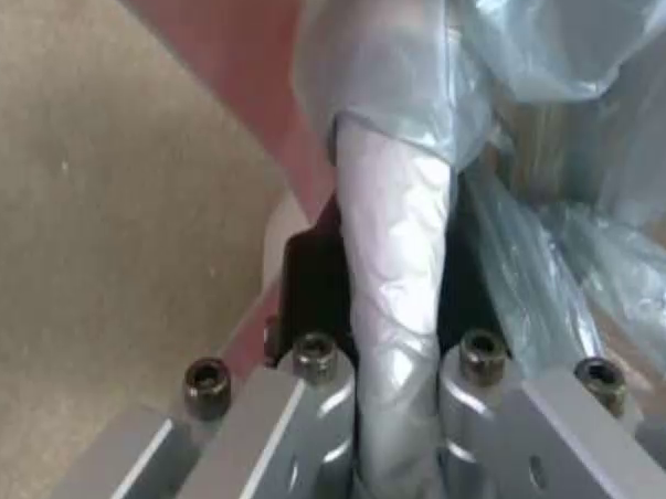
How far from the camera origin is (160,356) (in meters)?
0.346

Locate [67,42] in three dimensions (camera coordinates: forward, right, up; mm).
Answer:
(359, -184, 107)

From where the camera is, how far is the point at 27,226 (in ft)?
1.111

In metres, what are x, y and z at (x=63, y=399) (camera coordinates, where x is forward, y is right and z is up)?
(0.330, -0.167, -0.069)

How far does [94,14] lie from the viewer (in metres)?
0.366

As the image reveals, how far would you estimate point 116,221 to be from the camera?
352 millimetres

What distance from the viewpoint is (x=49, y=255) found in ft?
1.114

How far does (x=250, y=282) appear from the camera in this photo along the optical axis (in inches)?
14.49

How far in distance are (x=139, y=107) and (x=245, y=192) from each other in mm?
85

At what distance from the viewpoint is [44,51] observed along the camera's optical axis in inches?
13.98

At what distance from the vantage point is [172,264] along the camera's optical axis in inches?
14.03

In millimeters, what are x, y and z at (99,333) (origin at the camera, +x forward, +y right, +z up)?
(340, -149, -40)

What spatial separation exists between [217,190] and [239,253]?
3.6cm

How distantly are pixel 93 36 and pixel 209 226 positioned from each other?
0.129 m

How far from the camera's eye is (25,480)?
1.044 feet
